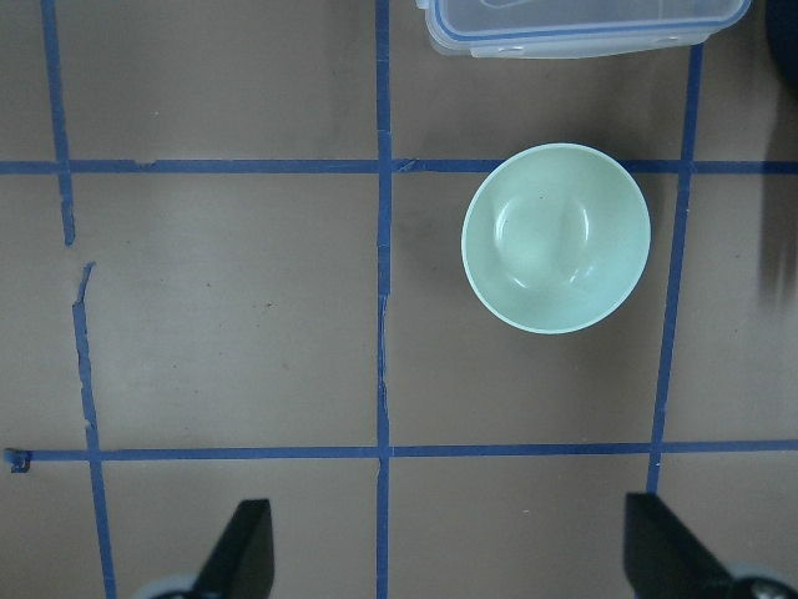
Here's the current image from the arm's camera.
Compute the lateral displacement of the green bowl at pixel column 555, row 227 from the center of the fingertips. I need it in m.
Estimate: 0.110 m right.

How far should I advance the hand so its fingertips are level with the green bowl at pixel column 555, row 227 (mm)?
Approximately 313 mm.

